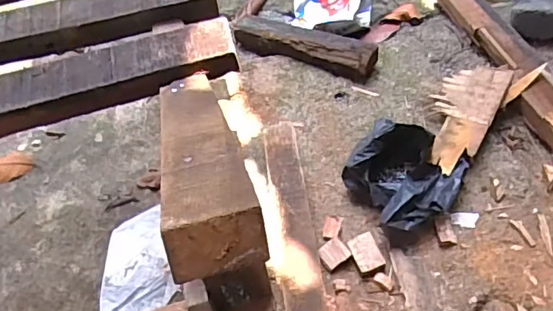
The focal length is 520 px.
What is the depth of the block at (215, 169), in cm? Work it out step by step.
Edge pixels: (176, 80), (227, 271)
Real size ≈ 16.4 cm
Size in pixels = √((227 − 176)² + (271 − 80)²) = 198 px
Distance = focal length × real size ÷ size in pixels = 520 × 16.4 ÷ 198 = 43.1 cm
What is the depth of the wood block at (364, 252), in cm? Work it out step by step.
Edge pixels: (357, 235), (374, 270)
Real size ≈ 6.0 cm
Size in pixels = √((374 − 357)² + (270 − 235)²) = 39 px
Distance = focal length × real size ÷ size in pixels = 520 × 6.0 ÷ 39 = 80.0 cm
